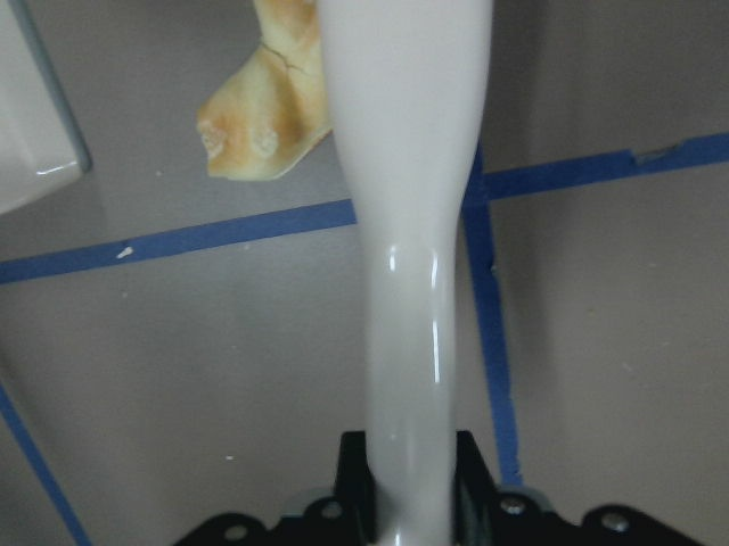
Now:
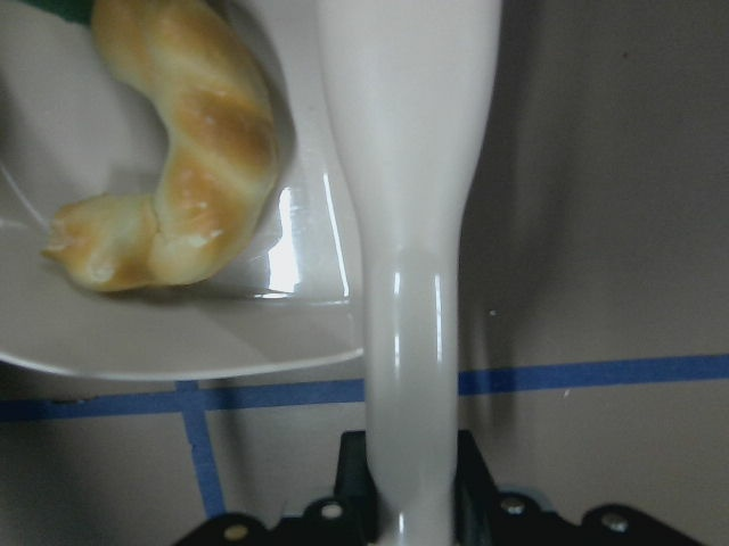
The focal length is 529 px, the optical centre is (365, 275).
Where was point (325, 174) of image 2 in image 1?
out of view
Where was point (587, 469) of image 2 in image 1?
[277, 323]
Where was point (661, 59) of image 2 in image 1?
out of view
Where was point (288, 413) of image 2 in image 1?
[8, 291]
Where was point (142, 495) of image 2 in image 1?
out of view
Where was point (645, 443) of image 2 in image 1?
[321, 294]
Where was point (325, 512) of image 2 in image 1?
on the gripper
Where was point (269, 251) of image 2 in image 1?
out of view
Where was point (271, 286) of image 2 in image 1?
out of view
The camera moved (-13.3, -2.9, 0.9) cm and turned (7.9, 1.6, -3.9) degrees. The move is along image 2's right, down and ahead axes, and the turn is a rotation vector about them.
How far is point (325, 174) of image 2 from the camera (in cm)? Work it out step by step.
In image 1: out of view, so can't triangulate
Estimated depth ≈ 18.8 cm
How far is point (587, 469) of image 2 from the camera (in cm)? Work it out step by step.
In image 1: (277, 323)
Lens distortion: small
Corrected for the turn = (277, 323) rotated by (-7.9, -1.6, 3.9) degrees = (254, 392)
Shift in x = 254 − 587 = -333 px
Pixels from centre = 254 − 365 = -111 px
Depth = (focal length × move right − pixels from centre × move ahead) ÷ shift = (529 × (-13.3) − (-111) × 0.9) ÷ (-333) = (-7035.7 − (-99.9)) ÷ (-333) = -6935.8 ÷ (-333) = 20.8 cm
